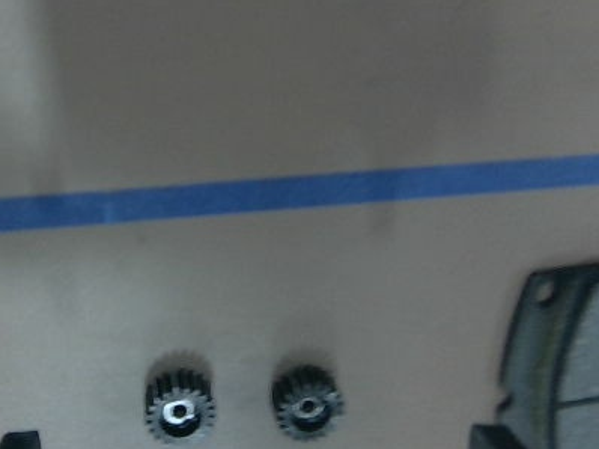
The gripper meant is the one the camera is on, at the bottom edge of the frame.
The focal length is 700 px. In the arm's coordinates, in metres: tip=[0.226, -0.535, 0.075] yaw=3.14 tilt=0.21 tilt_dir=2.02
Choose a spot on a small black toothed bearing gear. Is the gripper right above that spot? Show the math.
Small black toothed bearing gear: pixel (307, 401)
Spot straight below the gripper: (212, 299)
Error right in the picture ~ 0.034 m
Error up in the picture ~ -0.040 m
Picture right, in the arm's axes = (cos(yaw), sin(yaw)) = (cos(3.14), sin(3.14)) = (-1.000, 0.002)
Picture up, in the arm's axes = (-sin(yaw), cos(yaw)) = (-0.002, -1.000)
Move = error right * picture right + error up * picture up = 0.034 * (-1.000, 0.002) + (-0.040) * (-0.002, -1.000) = (-0.034, 0.040) m
New position = tip + move = (0.226, -0.535) + (-0.034, 0.040) = (0.192, -0.495) m
Distance to move = sqrt((-0.034)**2 + 0.040**2) = 0.052 m
Lined up (within 0.02 m)? 0.052 >= 0.02, so no
